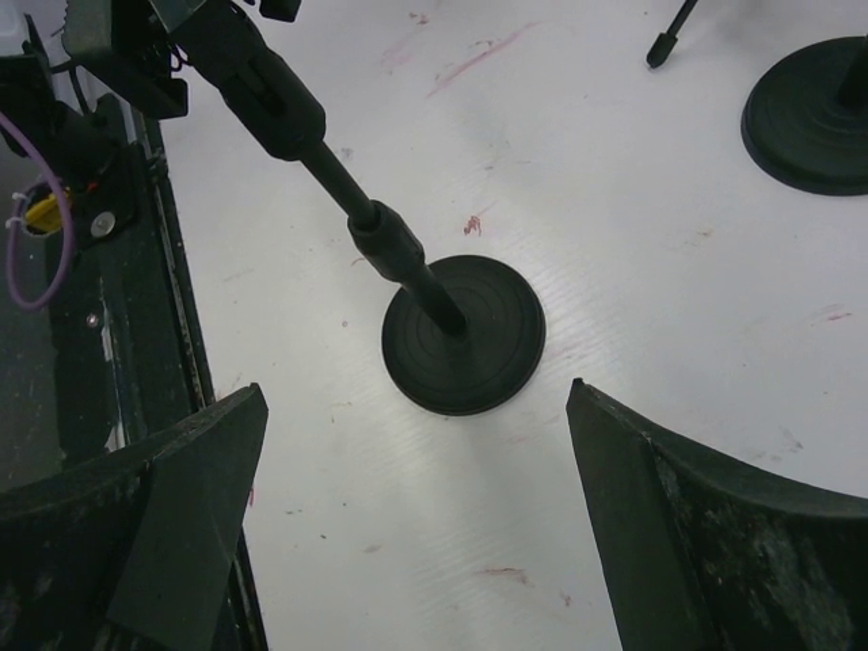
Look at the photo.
Measured against the claw, the short stand at 806,114 lies right.
The side-to-side move that centers the gripper on the tripod at 465,322 is 25 millimetres to the right.
Along the gripper's pointing direction, the tripod at 465,322 lies ahead of the fingertips by 144 millimetres.
The remaining forward travel before the fingers are even with the short stand at 806,114 is 226 millimetres.
